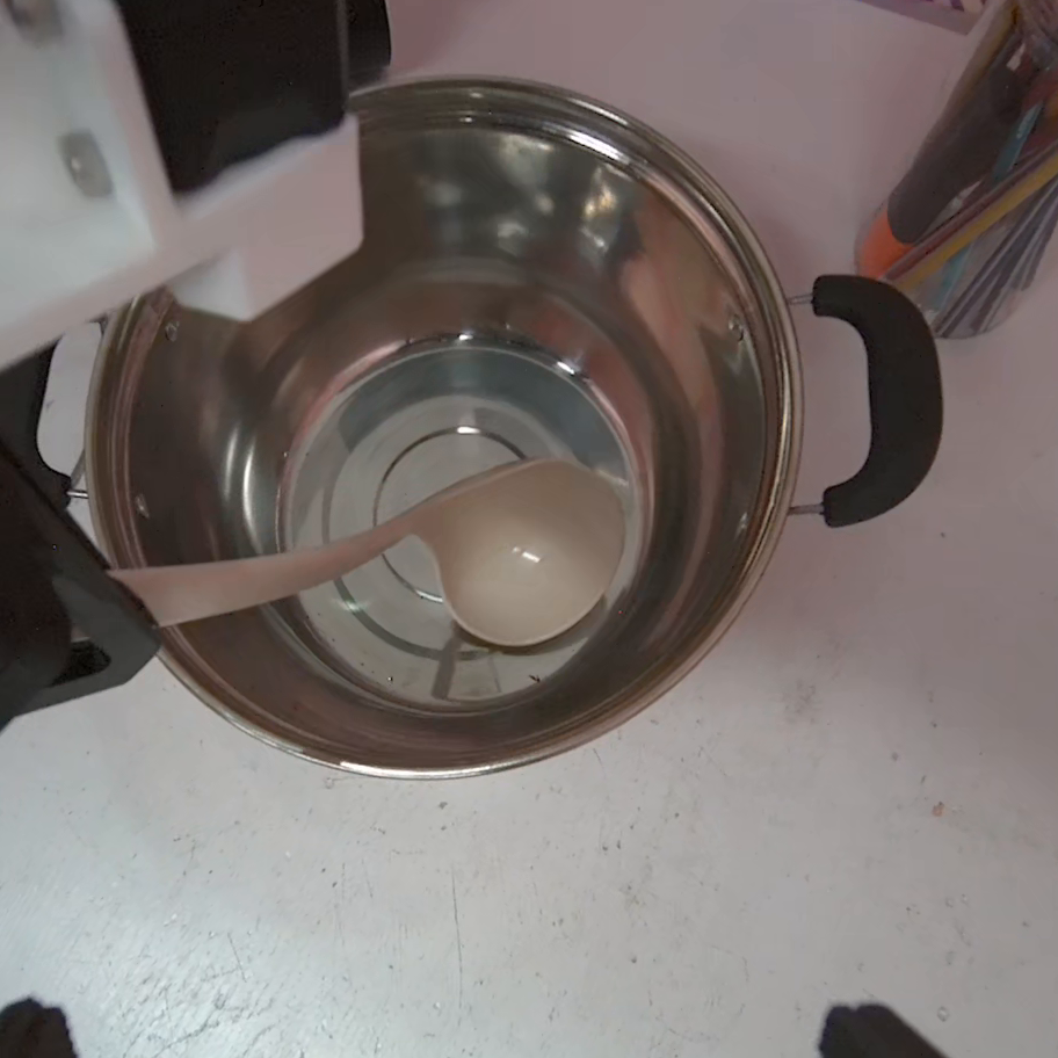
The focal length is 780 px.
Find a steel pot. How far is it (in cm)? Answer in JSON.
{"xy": [555, 302], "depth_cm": 37.9}
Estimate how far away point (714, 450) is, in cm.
32.5
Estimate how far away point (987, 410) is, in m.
0.386
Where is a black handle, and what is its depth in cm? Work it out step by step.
Position in the image: (872, 306)
Opposite edges: (874, 281), (884, 512)
Span in pixels = sqrt((884 - 874)^2 + (512 - 281)^2) = 231 px
Physical span: about 7.6 cm
Distance = focal length * physical span / span in pixels = 780 * 7.6 / 231 = 25.7 cm
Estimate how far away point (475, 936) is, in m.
0.355
